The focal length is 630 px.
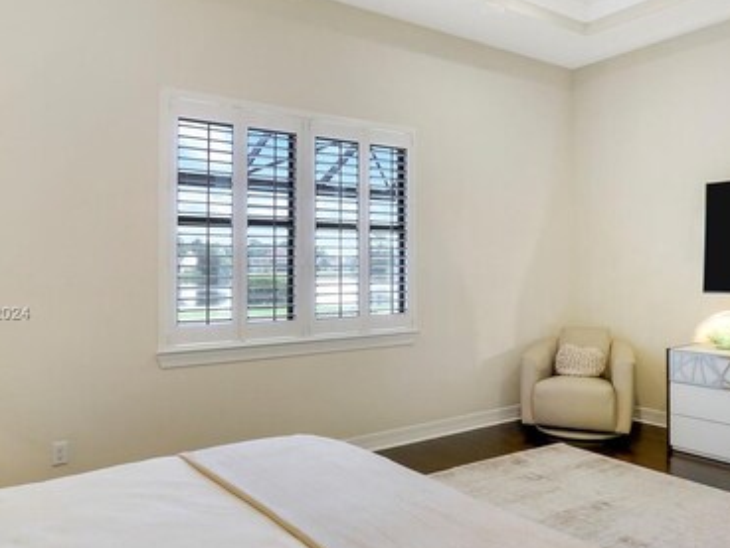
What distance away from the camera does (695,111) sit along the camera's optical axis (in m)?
4.69

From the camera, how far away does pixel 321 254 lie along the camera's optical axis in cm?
418

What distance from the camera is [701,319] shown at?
459 cm

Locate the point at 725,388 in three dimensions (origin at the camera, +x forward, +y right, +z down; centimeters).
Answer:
(390, 233, 74)

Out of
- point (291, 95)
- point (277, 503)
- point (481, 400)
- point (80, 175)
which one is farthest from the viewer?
point (481, 400)

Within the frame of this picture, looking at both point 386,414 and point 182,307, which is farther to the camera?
point 386,414

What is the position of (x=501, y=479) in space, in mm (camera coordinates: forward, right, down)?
(3650, 817, 1228)

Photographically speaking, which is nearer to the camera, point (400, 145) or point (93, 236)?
point (93, 236)

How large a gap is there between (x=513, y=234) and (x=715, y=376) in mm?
1887

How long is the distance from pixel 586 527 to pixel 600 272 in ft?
9.40

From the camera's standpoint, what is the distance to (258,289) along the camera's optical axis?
12.9 ft

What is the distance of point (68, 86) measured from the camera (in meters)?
3.37

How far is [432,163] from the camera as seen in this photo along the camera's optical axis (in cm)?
469

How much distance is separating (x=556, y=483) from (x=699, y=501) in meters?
0.76

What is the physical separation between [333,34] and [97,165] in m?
1.74

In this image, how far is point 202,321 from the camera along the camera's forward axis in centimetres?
375

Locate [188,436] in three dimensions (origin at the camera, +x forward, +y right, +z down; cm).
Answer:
(367, -100, 94)

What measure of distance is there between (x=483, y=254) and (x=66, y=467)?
319 cm

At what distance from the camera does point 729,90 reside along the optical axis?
4.49 m

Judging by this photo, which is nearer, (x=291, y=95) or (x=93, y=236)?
(x=93, y=236)

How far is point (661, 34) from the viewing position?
473 centimetres

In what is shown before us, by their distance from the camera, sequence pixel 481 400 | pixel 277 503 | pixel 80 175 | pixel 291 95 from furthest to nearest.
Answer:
pixel 481 400 > pixel 291 95 > pixel 80 175 > pixel 277 503

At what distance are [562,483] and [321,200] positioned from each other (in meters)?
2.32
